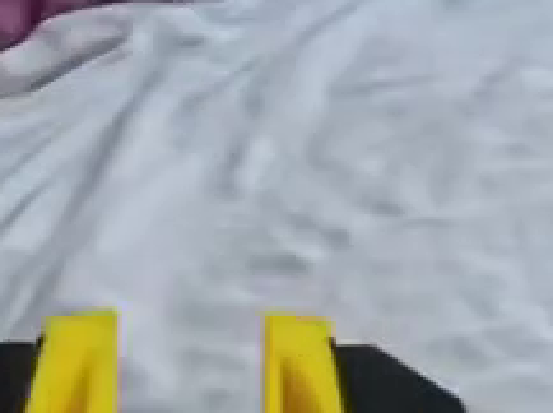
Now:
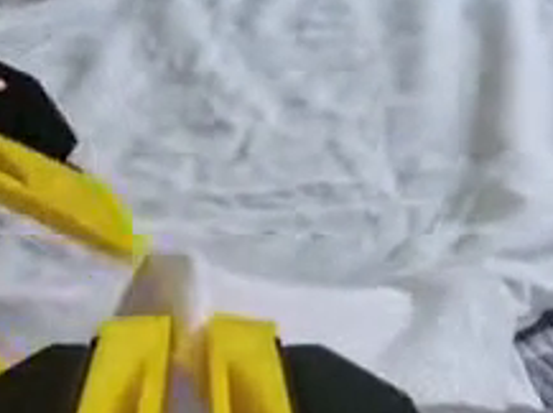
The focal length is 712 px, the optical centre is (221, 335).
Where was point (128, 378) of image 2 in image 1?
moved
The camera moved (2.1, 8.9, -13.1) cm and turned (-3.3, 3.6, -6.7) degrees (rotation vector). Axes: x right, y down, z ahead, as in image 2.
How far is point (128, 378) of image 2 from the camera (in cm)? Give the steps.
In image 1: it moved, so can't triangulate
Depth by eye ≈ 10.2 cm
